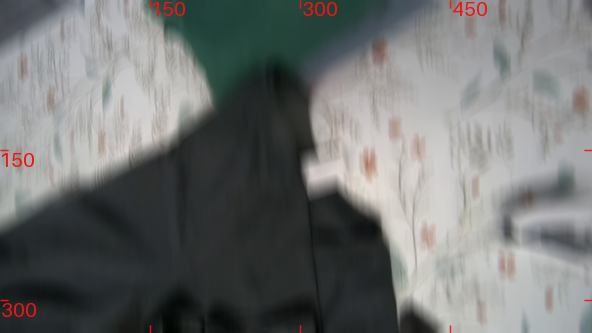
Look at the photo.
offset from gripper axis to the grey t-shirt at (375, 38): right 9.5 cm, up 8.3 cm
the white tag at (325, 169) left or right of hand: right
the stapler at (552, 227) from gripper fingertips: 24.1 cm
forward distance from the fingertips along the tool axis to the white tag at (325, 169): 17.0 cm
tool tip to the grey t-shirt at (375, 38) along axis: 19.4 cm
